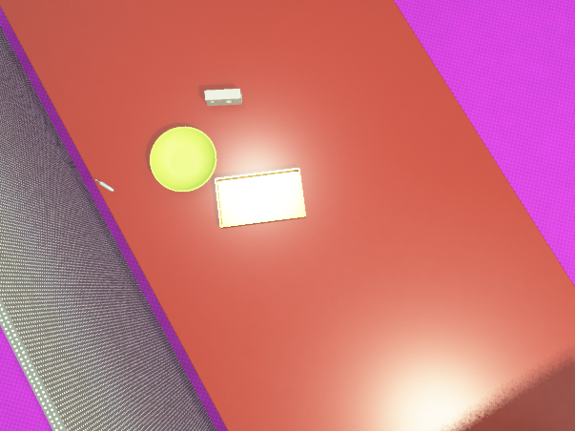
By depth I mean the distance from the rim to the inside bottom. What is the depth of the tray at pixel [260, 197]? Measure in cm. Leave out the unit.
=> 2.1
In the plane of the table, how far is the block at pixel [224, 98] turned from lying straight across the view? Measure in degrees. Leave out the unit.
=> 3
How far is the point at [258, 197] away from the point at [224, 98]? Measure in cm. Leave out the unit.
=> 22.2
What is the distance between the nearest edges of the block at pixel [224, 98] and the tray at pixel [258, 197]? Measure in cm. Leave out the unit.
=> 16.1
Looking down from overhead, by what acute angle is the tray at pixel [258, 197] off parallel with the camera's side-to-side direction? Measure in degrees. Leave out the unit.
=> 7
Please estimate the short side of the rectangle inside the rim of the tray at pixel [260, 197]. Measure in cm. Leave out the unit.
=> 9.8
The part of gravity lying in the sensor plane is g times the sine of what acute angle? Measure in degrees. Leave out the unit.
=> 8
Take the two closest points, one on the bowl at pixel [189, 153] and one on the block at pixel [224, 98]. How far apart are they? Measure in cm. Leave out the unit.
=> 6.2
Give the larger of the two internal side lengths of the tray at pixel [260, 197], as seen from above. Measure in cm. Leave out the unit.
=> 17.3
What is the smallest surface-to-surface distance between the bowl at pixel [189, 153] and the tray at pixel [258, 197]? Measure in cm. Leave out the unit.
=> 0.9
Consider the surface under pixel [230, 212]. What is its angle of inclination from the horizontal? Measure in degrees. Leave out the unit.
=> 0
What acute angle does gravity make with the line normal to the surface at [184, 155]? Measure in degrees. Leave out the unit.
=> 0
